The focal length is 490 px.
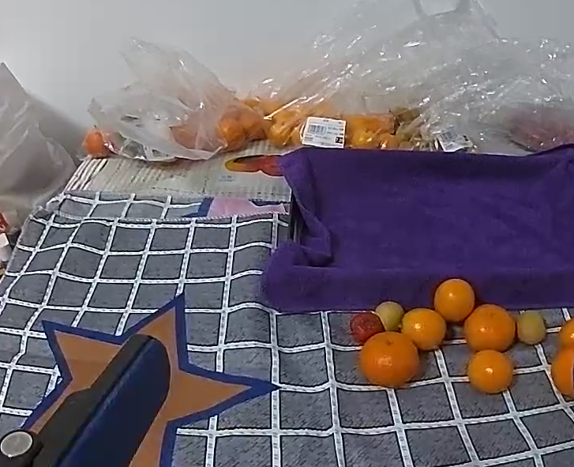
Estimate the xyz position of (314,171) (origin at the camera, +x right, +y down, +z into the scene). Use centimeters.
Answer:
(3.0, -6.7, 52.3)

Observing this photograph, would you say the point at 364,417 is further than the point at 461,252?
No

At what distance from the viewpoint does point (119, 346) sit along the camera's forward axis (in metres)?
0.356

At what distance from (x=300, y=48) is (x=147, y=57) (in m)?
0.237

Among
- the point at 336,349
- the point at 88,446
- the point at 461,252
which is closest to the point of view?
the point at 88,446

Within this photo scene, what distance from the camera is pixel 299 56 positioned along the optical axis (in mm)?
582

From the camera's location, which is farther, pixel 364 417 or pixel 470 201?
pixel 470 201

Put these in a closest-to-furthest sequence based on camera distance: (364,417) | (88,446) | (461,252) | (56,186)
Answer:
(88,446), (364,417), (461,252), (56,186)

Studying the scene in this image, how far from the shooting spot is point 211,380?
338 mm

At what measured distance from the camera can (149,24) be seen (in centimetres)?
61.0

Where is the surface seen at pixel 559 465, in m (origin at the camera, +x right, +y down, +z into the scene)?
(0.169, 0.156, 0.254)

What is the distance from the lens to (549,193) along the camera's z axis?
487mm

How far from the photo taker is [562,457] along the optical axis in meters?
0.257

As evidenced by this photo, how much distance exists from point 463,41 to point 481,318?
0.380 metres

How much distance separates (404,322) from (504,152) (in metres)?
0.327

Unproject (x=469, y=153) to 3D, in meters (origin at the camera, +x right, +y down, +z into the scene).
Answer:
(0.207, -0.091, 0.522)

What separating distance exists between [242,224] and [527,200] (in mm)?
312

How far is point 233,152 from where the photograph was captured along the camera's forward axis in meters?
0.605

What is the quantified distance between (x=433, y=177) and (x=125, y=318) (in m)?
0.359

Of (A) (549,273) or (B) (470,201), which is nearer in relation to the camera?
(A) (549,273)

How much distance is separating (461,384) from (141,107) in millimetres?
390

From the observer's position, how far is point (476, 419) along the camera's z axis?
298 mm

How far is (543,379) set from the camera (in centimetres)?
31.9
